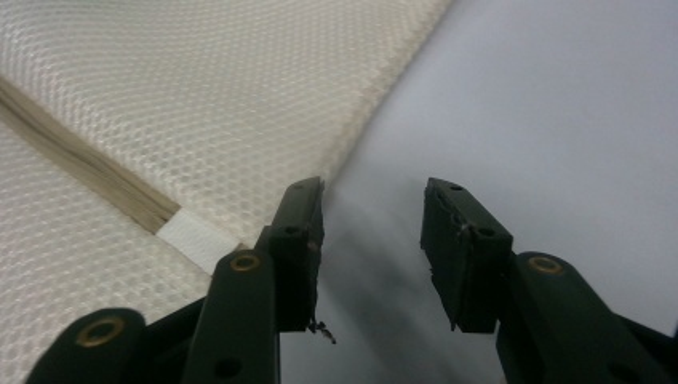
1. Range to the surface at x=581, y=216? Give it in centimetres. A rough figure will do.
12 centimetres
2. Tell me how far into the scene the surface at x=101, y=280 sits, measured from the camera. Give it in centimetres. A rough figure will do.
10 centimetres
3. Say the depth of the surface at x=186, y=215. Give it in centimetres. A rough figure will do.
12 centimetres
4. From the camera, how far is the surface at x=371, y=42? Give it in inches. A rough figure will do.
6 inches
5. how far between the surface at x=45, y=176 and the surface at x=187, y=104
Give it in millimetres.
60 millimetres
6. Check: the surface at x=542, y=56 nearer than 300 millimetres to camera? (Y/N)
Y
